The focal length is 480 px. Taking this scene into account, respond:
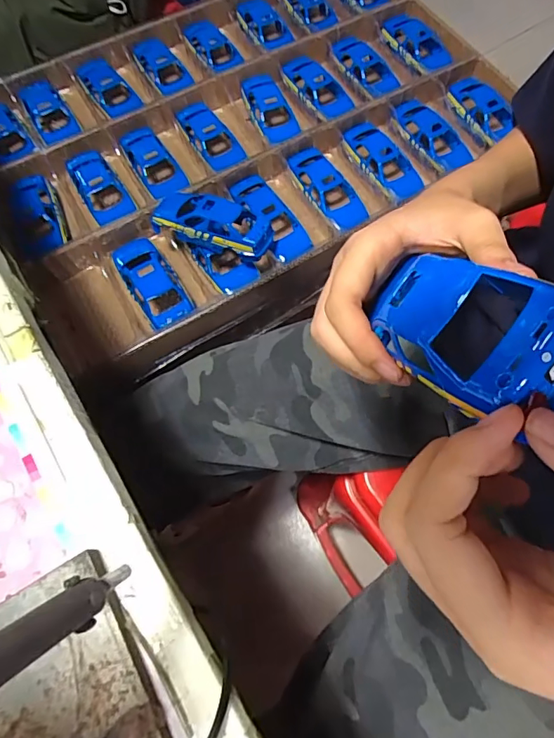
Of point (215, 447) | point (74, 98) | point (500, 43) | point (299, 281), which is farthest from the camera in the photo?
point (500, 43)

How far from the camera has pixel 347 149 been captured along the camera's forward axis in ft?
1.883

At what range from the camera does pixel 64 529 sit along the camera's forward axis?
0.250 m

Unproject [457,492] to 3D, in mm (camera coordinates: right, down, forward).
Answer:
(49, 32, 126)

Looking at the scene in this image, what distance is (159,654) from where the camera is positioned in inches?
9.04

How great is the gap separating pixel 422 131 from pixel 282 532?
744 mm

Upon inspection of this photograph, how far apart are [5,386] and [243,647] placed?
77.1 centimetres

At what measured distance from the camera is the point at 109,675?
21.7 cm

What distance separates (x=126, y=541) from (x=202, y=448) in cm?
24.0

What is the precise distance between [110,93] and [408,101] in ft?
1.377

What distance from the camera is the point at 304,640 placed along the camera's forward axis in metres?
0.877

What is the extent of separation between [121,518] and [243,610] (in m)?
0.754

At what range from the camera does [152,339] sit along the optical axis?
1.615 ft

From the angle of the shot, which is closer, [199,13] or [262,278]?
[262,278]

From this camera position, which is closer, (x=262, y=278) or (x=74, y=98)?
(x=262, y=278)

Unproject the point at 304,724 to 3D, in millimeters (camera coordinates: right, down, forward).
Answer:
(26, 294, 431)

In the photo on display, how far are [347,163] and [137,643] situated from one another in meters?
0.546

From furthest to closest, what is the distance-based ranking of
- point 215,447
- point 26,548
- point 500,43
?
point 500,43 > point 215,447 > point 26,548

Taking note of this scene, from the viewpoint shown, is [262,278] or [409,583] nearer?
[409,583]

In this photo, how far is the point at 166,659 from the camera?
22.9 centimetres

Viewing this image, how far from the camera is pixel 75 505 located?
25.4cm

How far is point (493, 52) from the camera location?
1.328 metres

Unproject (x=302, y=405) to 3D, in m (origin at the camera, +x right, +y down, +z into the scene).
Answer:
(0.028, 0.032, 0.467)
